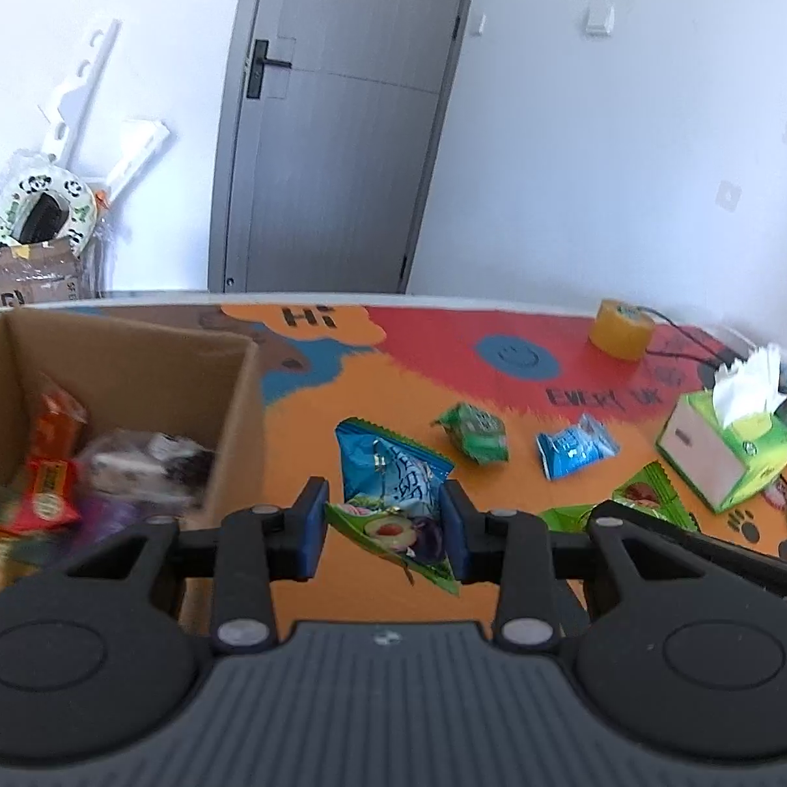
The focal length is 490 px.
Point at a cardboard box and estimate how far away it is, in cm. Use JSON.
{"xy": [728, 465], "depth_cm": 31.4}
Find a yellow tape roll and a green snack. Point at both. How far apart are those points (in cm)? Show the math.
Yellow tape roll: pixel (623, 330), depth ~ 53.4 cm
Green snack: pixel (479, 433), depth ~ 31.8 cm
Offset in the image plane ~ 24.3 cm
Depth offset = 53.4 - 31.8 = 21.6 cm
Distance = sqrt(offset in the image plane**2 + depth offset**2) = sqrt(24.3**2 + 21.6**2) = 32.5 cm
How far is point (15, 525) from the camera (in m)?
0.158
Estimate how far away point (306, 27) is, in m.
1.394
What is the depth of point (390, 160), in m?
1.802
